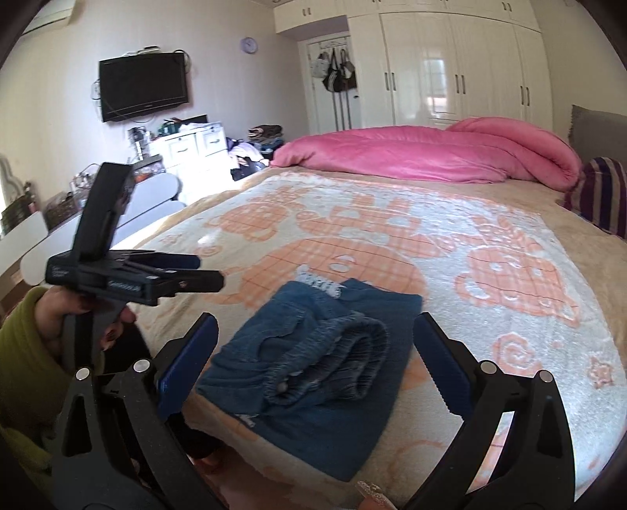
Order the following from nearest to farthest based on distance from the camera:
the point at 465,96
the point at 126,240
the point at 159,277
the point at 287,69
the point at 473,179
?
the point at 159,277 < the point at 126,240 < the point at 473,179 < the point at 465,96 < the point at 287,69

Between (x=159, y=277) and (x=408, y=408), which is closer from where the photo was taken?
(x=159, y=277)

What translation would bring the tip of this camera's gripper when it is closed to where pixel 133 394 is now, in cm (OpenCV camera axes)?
(-5.3, 0.5, -8.3)

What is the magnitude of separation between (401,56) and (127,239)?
2.890m

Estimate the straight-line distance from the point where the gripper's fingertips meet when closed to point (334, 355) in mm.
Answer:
102

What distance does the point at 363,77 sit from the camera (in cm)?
218.8

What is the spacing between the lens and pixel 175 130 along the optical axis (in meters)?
1.384

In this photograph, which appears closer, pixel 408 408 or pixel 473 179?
pixel 408 408

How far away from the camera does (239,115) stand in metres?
2.137

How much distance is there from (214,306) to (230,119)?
2.302 meters

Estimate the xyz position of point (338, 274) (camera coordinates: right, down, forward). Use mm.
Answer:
(41, 38, 390)

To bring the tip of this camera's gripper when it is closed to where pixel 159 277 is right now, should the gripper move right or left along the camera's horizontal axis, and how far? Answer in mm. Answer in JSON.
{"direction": "left", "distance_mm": 106}

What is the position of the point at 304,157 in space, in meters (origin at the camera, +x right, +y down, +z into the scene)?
(-0.040, -0.433, 1.073)

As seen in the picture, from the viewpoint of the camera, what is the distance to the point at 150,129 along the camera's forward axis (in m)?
1.355

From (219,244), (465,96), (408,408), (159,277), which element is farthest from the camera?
(465,96)

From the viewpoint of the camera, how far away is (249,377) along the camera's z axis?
0.650 ft

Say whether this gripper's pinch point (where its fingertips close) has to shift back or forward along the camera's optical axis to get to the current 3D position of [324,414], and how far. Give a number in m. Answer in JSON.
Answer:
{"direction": "forward", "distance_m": 0.060}

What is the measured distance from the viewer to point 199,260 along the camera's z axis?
0.272 m

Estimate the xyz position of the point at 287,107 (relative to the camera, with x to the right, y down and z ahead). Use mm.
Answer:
(-339, -1907, 2805)

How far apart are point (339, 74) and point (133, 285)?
143.19 inches

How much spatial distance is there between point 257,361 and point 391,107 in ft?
9.276

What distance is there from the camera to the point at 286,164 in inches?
45.75

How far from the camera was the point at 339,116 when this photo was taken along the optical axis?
10.219 ft

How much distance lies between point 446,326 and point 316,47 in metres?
3.833

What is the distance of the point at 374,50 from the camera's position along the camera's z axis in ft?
6.381

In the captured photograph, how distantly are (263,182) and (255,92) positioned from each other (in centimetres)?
203.3

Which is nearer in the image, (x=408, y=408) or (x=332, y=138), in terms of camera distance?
(x=408, y=408)
